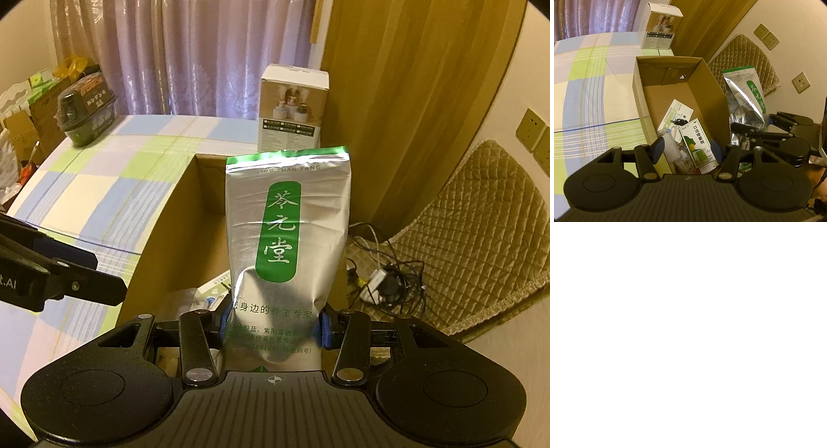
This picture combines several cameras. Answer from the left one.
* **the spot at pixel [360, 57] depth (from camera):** 46 cm.
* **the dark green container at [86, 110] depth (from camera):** 48 cm.
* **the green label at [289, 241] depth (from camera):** 11 cm.
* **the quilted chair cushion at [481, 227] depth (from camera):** 46 cm.
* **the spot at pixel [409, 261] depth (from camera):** 70 cm.
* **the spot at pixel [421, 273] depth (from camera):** 66 cm.
